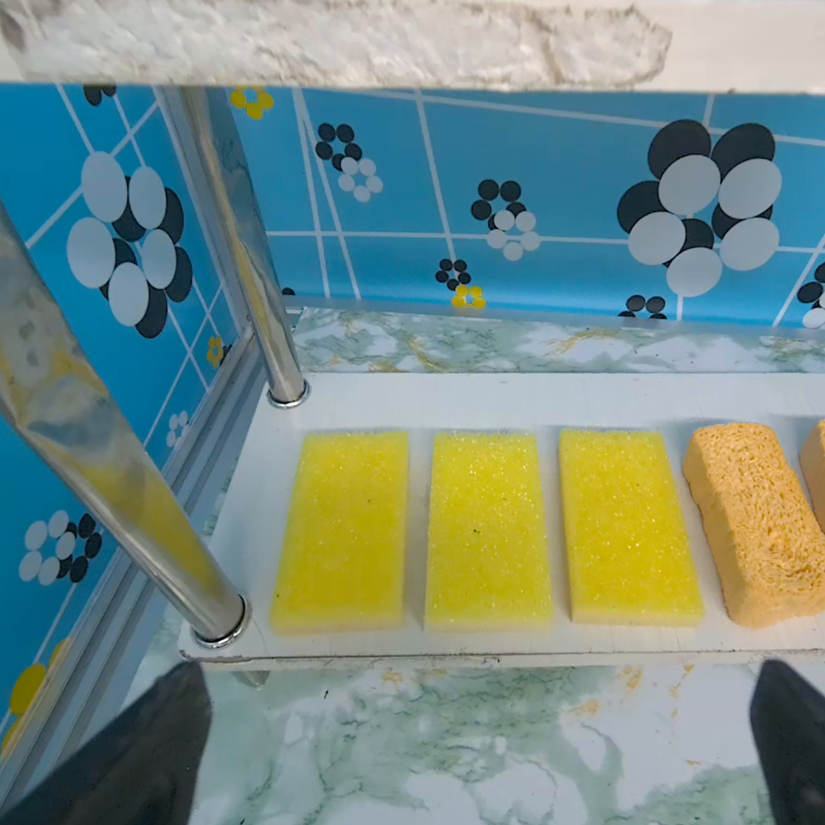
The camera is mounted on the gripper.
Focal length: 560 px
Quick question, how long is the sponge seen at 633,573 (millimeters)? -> 111mm
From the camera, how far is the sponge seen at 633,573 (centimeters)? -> 30.4cm
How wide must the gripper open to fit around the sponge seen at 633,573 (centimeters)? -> 6.9cm
